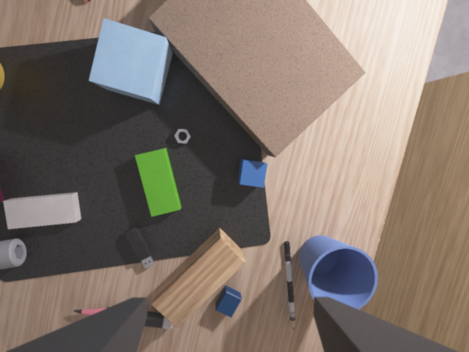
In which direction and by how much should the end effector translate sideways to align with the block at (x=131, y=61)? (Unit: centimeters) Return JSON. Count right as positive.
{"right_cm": -9.5}
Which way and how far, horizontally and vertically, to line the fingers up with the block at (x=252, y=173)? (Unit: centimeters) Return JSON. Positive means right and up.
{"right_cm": 2.5, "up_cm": 2.3}
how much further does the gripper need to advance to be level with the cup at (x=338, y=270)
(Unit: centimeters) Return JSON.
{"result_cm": 24.1}
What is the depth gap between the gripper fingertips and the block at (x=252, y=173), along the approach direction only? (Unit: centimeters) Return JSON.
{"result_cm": 22.7}
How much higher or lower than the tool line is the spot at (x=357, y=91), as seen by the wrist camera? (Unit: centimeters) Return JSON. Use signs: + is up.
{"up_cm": 11.6}
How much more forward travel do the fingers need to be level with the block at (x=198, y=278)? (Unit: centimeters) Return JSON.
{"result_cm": 20.0}
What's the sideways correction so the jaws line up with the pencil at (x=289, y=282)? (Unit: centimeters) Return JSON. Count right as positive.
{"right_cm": 7.4}
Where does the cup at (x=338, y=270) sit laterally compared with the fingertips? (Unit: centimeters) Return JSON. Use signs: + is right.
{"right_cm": 13.3}
